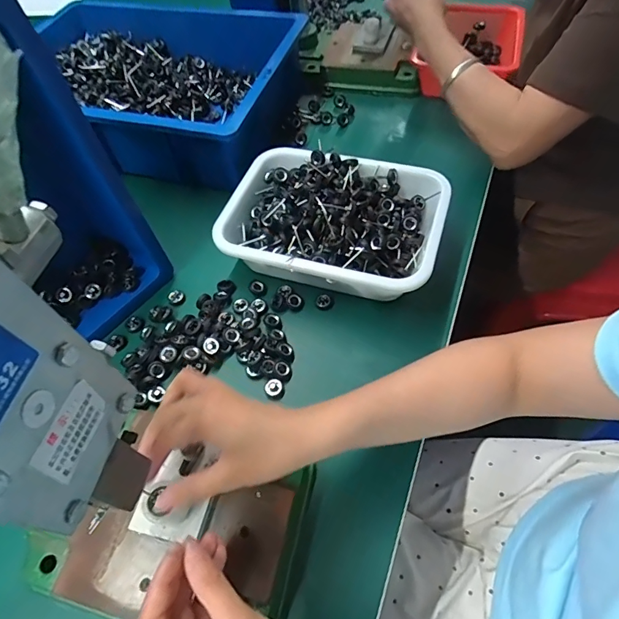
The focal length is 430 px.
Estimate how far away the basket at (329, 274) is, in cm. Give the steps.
Edge pixels: (230, 196), (439, 245)
Real size ≈ 25.4 cm
Size in the image = √((439 − 230)² + (245 − 196)²) = 215 px
Depth = focal length × real size ÷ size in the image = 430 × 25.4 ÷ 215 = 50.8 cm
